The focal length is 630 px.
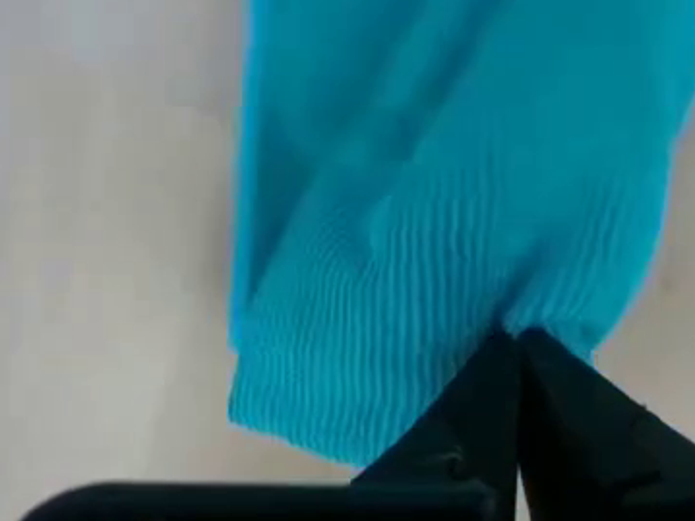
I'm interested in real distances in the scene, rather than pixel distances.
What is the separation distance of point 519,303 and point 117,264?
3.71 inches

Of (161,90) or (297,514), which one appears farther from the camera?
(161,90)

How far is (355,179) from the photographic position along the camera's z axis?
12.6 centimetres

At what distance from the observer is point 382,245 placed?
0.379 ft

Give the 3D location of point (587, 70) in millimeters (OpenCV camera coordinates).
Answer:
(44, -35, 110)

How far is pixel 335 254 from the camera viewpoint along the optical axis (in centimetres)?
12.3

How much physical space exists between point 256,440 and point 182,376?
2.4 cm

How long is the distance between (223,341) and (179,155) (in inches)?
1.74

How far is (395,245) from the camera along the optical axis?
114 millimetres

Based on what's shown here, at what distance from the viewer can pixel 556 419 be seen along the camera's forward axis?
0.225 ft

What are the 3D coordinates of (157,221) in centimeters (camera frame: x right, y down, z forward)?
(-4.2, -0.9, 15.0)

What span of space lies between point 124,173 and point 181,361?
0.149ft

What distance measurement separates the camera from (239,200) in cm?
14.5

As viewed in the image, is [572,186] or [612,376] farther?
[612,376]

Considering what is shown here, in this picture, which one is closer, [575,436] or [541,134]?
[575,436]

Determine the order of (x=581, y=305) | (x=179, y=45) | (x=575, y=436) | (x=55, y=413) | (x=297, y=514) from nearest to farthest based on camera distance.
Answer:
(x=297, y=514) < (x=575, y=436) < (x=581, y=305) < (x=179, y=45) < (x=55, y=413)

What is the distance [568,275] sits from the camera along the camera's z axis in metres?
0.104

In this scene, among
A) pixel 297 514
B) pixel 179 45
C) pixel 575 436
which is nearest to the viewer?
pixel 297 514

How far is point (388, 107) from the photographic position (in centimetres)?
12.7

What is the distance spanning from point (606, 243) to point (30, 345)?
0.132 meters

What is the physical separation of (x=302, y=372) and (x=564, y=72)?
0.077 meters

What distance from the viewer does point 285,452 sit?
16.2 centimetres

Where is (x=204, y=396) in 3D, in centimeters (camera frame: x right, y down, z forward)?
(-3.4, 3.3, 15.9)
